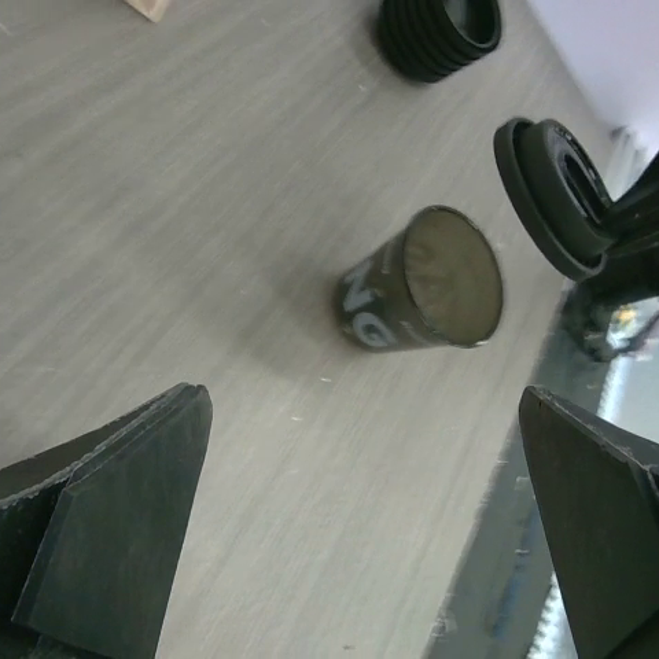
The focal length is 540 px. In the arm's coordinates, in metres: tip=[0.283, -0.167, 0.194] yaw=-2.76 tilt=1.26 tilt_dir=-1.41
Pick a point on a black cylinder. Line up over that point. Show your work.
Black cylinder: pixel (431, 37)
Going straight down, the gripper lands at: (172, 452)
Error right in the image ~ 0.153 m
Error up in the image ~ 0.334 m
Image right, in the arm's axes = (cos(yaw), sin(yaw)) = (cos(-2.76), sin(-2.76)) = (-0.928, -0.372)
Image up, in the arm's axes = (-sin(yaw), cos(yaw)) = (0.372, -0.928)
Move = error right * image right + error up * image up = 0.153 * (-0.928, -0.372) + 0.334 * (0.372, -0.928) = (-0.018, -0.367) m
Goal = tip + move = (0.283, -0.167) + (-0.018, -0.367) = (0.265, -0.534) m
Length of the move = sqrt((-0.018)**2 + (-0.367)**2) = 0.367 m
Lined up to begin with (within 0.02 m)? 0.367 >= 0.02, so no
